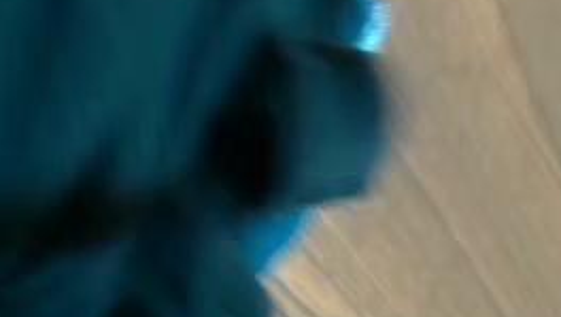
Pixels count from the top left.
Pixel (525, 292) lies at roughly 51 cm from the camera.
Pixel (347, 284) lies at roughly 33 cm from the camera.
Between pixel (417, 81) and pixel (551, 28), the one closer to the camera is pixel (417, 81).
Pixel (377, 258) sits 35 cm from the camera.
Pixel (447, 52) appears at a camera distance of 41 cm.
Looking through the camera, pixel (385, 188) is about 35 cm away.
